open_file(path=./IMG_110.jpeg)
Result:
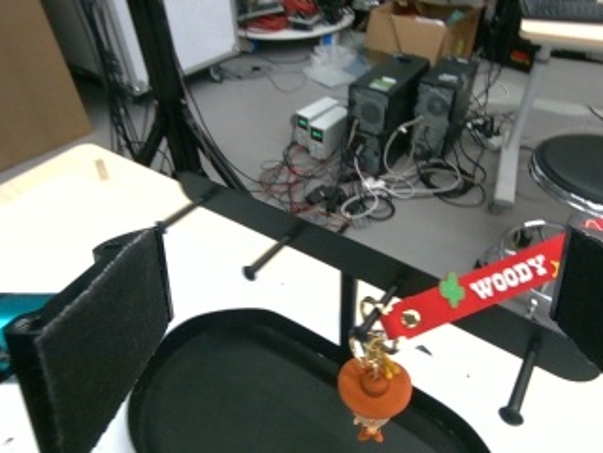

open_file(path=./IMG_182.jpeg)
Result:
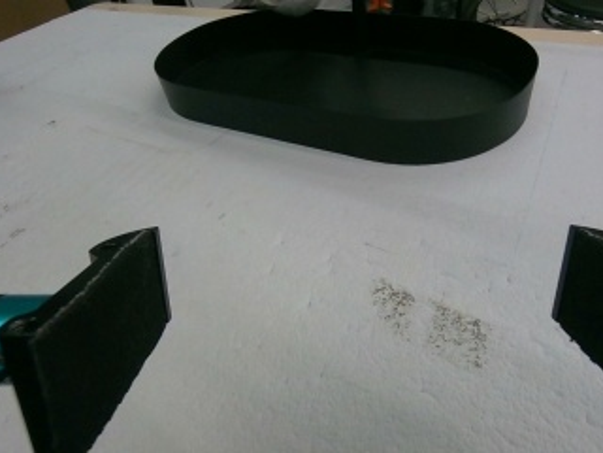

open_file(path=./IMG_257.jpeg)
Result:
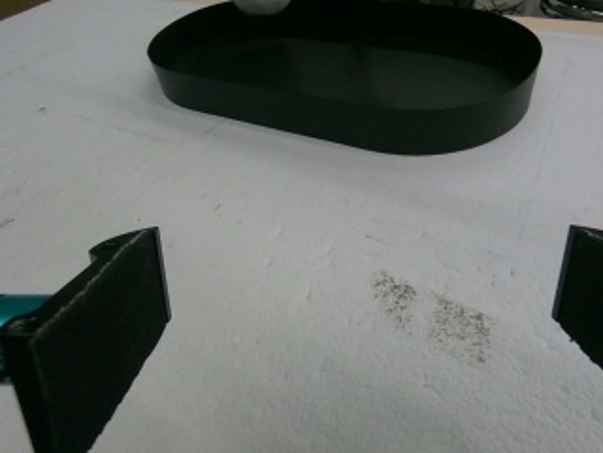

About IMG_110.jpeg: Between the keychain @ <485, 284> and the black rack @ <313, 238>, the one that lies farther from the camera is the black rack.
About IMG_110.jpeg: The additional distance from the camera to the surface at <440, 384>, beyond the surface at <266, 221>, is 112 mm.
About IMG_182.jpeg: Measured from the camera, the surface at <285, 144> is 274 mm away.
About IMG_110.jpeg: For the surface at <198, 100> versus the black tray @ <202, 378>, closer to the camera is the black tray @ <202, 378>.
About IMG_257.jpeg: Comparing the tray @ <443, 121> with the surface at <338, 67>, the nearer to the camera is the tray @ <443, 121>.
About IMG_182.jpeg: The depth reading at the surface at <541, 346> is 149 mm.
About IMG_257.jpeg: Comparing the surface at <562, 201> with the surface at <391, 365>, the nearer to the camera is the surface at <391, 365>.
